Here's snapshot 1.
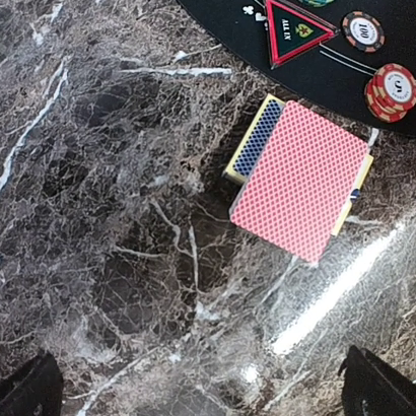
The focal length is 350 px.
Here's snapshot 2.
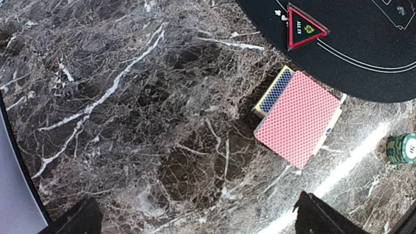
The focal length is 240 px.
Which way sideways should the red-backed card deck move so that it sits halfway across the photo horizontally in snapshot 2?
left
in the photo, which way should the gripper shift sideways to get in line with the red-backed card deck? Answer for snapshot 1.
right
